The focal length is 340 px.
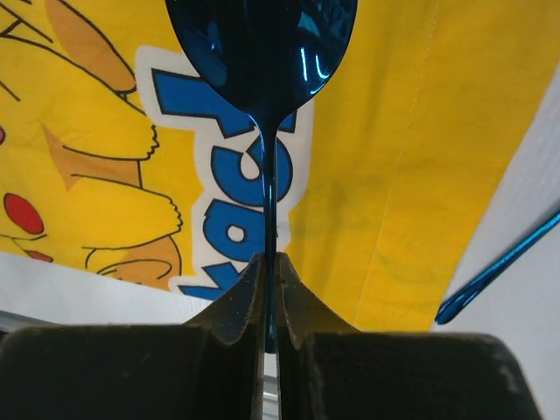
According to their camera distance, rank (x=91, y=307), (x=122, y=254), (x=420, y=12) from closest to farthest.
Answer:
(x=420, y=12) → (x=122, y=254) → (x=91, y=307)

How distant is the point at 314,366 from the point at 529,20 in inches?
5.61

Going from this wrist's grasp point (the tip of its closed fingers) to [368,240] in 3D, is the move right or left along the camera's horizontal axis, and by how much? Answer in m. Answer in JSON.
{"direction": "right", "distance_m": 0.052}

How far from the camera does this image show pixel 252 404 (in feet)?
0.214

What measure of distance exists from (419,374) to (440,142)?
0.447ft

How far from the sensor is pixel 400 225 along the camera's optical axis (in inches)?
6.92

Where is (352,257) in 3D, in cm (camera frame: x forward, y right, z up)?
(19.6, 4.1, -2.6)

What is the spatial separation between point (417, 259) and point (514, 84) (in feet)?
0.311

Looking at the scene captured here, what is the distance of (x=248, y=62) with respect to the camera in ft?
0.338

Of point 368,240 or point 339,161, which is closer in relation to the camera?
point 339,161

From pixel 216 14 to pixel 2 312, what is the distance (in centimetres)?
40.0

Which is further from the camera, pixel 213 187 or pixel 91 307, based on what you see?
pixel 91 307

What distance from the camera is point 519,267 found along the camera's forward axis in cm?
17.7

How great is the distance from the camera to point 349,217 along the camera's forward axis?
0.180 m

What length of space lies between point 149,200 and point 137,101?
61mm

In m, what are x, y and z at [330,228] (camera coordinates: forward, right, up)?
(0.187, 0.027, -0.009)

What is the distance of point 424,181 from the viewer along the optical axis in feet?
0.521

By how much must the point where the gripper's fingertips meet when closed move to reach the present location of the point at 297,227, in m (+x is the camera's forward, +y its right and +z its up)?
(0.044, 0.013, 0.012)

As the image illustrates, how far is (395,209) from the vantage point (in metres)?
0.171

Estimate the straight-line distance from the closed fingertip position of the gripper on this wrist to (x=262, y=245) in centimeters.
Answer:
6.0

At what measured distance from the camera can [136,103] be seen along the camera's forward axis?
16.8cm

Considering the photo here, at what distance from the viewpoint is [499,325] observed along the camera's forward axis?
204mm

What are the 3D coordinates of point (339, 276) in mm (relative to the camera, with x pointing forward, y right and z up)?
(207, 36, -39)

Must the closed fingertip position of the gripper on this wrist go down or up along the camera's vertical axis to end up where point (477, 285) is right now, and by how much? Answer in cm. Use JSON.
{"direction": "down", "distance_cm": 2.0}

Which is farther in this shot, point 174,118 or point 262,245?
point 262,245

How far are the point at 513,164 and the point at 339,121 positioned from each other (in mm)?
77

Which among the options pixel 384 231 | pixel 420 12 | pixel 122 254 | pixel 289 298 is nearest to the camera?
pixel 289 298
